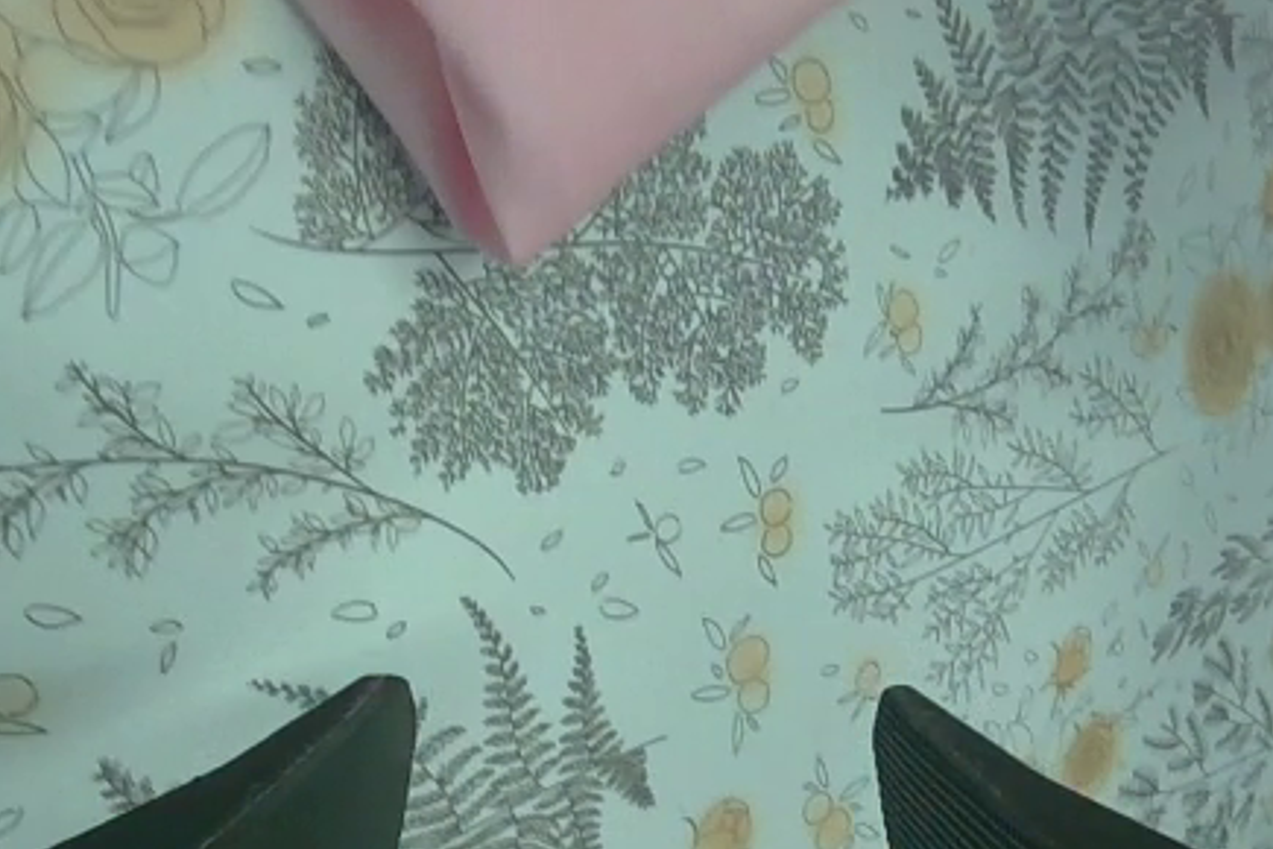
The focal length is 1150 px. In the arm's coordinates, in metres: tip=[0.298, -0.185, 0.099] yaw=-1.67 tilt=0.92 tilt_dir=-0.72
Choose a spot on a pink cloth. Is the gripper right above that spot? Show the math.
Pink cloth: pixel (539, 13)
Where the gripper would land: (366, 599)
Offset right in the picture ≈ 0.015 m
Offset up in the picture ≈ 0.097 m
Picture right, in the arm's axes = (cos(yaw), sin(yaw)) = (cos(-1.67), sin(-1.67)) = (-0.099, -0.995)
Picture up, in the arm's axes = (-sin(yaw), cos(yaw)) = (0.995, -0.099)
Move = offset right × picture right + offset up × picture up = 0.015 × (-0.099, -0.995) + 0.097 × (0.995, -0.099) = (0.095, -0.025) m
New position = tip + move = (0.298, -0.185) + (0.095, -0.025) = (0.393, -0.210) m
Length of the move = √(0.095² + (-0.025)²) = 0.098 m
Lined up (within 0.02 m)? 0.098 ≥ 0.02, so no
